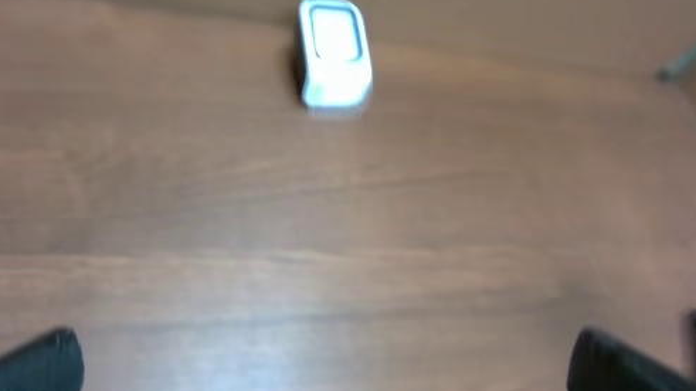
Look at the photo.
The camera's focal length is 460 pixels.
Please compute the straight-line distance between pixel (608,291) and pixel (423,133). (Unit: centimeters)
33.2 centimeters

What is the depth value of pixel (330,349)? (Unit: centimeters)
47.5 centimeters

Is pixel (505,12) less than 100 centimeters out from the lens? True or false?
True

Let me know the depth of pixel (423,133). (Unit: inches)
26.9 inches

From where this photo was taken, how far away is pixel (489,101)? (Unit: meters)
0.775 meters

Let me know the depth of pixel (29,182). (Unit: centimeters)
45.0 centimeters

